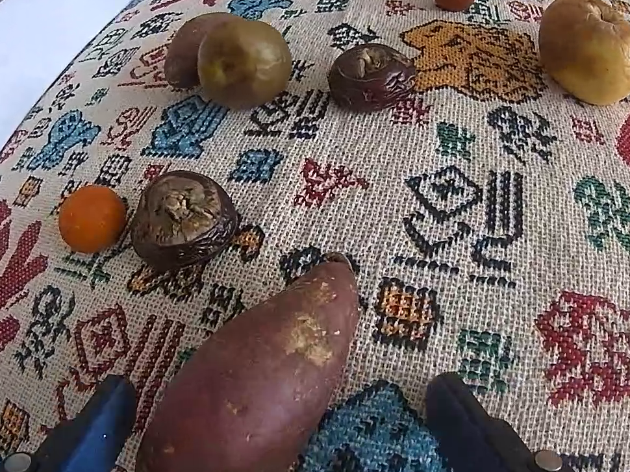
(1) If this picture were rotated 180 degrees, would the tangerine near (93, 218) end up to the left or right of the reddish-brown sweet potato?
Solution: right
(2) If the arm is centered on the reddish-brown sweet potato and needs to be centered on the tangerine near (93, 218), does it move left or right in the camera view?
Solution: left
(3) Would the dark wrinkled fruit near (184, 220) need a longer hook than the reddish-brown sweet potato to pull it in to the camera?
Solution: yes
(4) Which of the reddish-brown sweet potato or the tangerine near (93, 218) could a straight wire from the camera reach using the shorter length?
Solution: the reddish-brown sweet potato
